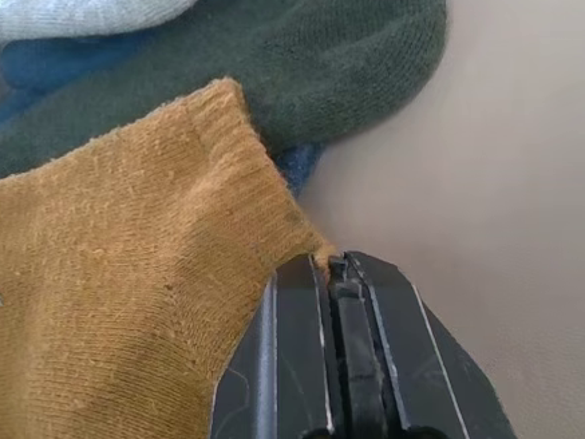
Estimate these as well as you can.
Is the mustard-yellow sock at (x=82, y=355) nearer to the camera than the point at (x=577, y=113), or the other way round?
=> mustard-yellow sock at (x=82, y=355)
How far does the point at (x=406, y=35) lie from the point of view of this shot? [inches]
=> 5.4
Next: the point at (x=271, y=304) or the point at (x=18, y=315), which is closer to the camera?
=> point at (x=271, y=304)
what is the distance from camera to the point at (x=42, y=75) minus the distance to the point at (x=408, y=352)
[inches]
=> 4.3
